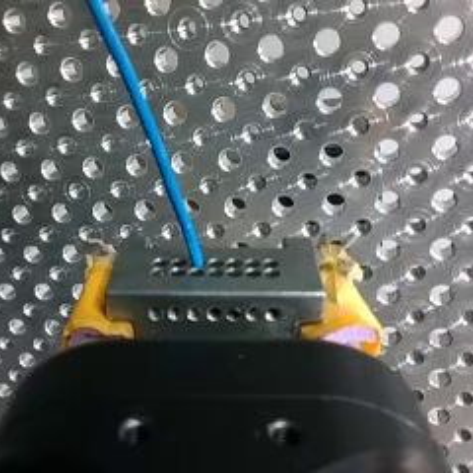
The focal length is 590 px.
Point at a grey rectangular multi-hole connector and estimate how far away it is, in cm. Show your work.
Location: (245, 298)
Edge pixels: (106, 301), (323, 286)
Size in the image = √((323 - 106)² + (301 - 286)²) = 218 px
Physical size ≈ 4.4 cm
Distance from the camera = focal length · physical size / size in the image = 590 · 4.4 / 218 = 11.9 cm
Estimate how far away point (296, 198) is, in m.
0.24
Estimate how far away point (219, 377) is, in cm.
8.1
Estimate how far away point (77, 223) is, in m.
0.27
